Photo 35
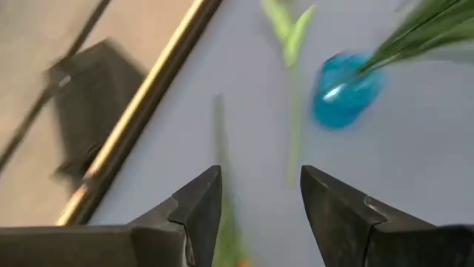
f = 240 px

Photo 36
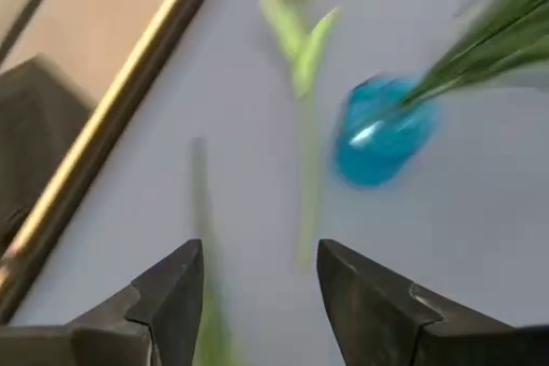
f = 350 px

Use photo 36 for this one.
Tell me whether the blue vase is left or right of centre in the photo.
right
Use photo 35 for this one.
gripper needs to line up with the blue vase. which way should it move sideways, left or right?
right
